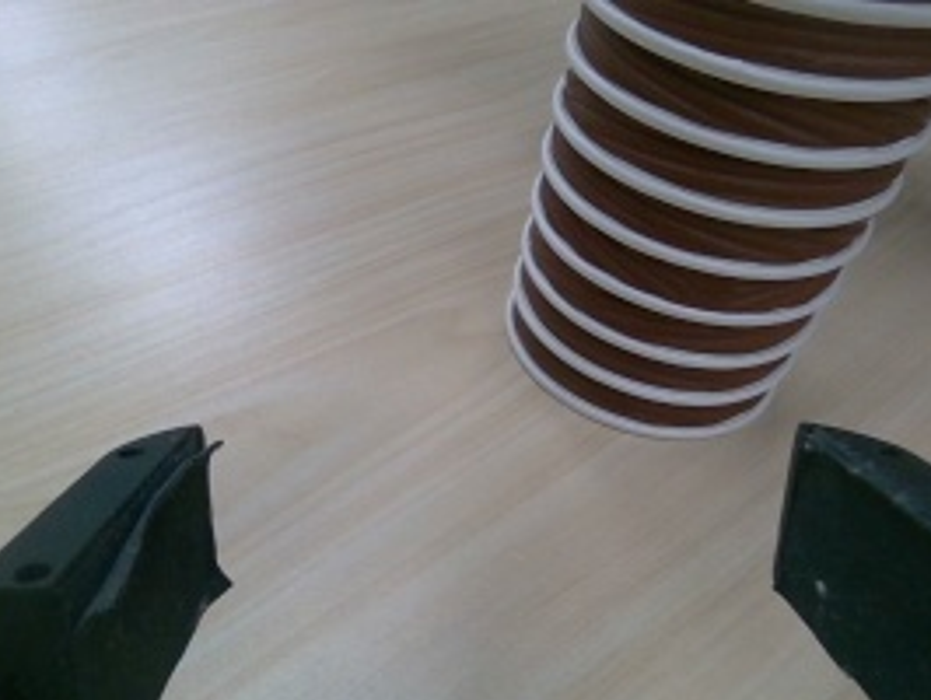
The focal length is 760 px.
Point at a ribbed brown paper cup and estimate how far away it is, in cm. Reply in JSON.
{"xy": [743, 127], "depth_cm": 15.5}
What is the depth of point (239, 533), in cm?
18.9
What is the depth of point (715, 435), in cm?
22.4
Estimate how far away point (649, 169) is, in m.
0.171
